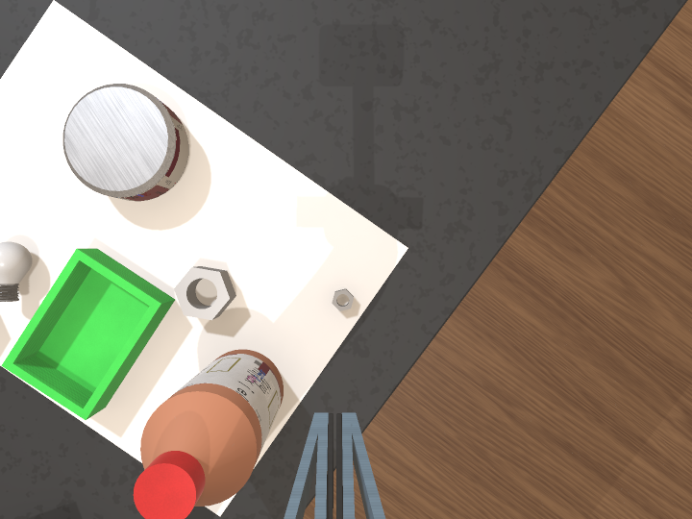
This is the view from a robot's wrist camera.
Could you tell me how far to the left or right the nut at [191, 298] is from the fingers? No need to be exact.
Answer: 12 cm to the left
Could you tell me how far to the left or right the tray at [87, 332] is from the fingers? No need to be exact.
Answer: 21 cm to the left
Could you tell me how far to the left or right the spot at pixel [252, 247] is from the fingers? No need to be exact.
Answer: 7 cm to the left
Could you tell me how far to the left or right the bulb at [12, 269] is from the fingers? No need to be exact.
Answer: 25 cm to the left
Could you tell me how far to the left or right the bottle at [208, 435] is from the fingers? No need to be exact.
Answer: 7 cm to the left
